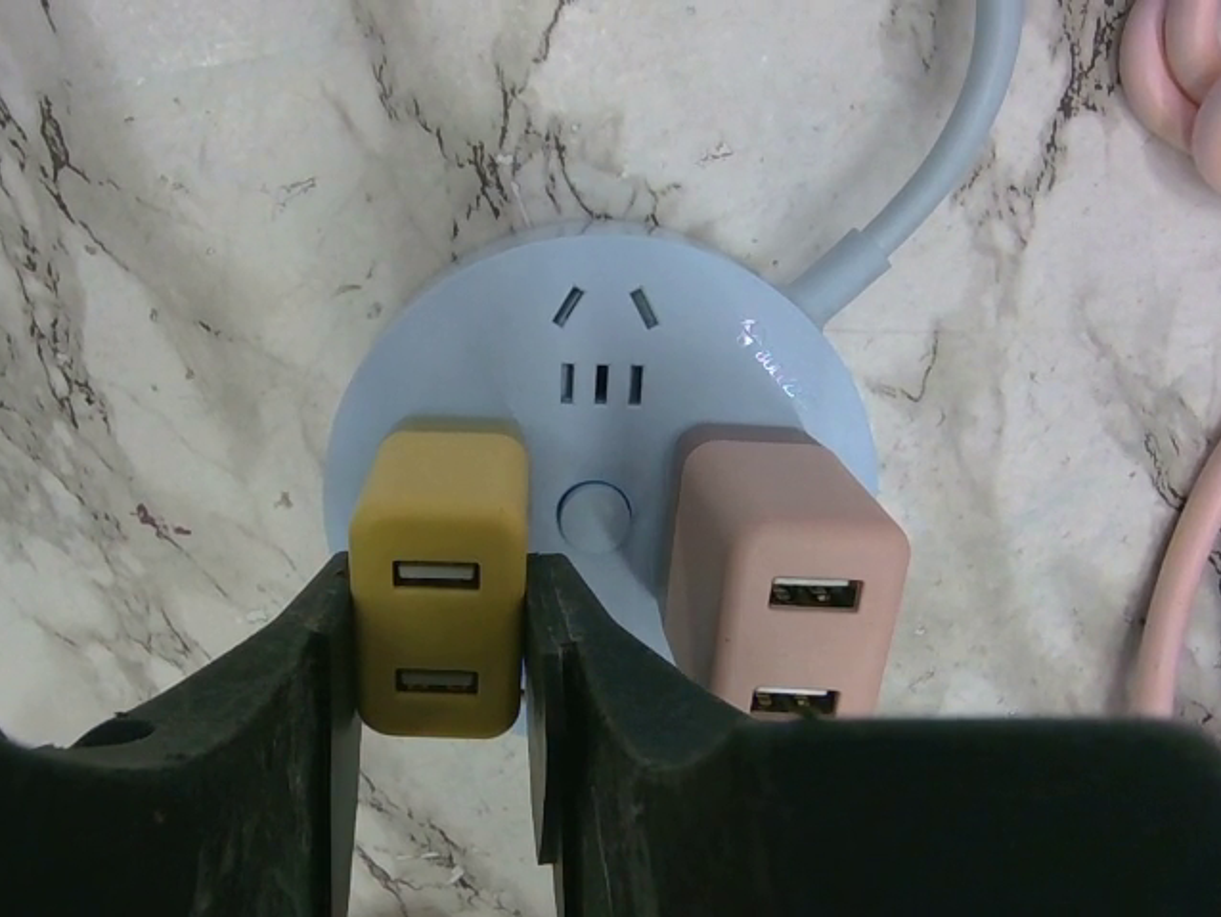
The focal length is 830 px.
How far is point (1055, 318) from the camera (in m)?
0.17
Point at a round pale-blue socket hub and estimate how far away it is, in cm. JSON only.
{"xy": [603, 326], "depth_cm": 14.8}
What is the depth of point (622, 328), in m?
0.15
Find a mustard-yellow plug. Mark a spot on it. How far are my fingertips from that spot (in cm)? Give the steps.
Where the fingertips would meet: pixel (450, 567), depth ≈ 14.9 cm
Mustard-yellow plug: pixel (444, 502), depth ≈ 12.0 cm
Forward = object depth − fingertip depth = 12.0 − 14.9 = -2.9 cm
Right of the fingertips ≈ 0.1 cm
Down from the fingertips ≈ -1.3 cm
Straight-line distance = √(forward² + right² + down²) = √((-2.9)² + 0.1² + (-1.3)²) = 3.2 cm
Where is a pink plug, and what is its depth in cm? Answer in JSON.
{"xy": [787, 575], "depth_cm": 11.4}
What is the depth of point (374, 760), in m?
0.22
